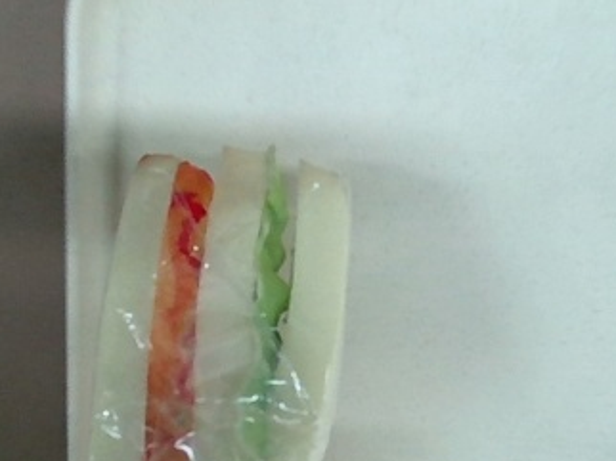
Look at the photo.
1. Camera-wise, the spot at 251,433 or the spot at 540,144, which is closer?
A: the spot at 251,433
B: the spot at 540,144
A
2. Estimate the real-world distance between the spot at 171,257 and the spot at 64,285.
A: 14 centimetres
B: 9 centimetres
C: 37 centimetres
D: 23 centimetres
B
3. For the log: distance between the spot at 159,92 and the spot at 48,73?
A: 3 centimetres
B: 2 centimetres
A
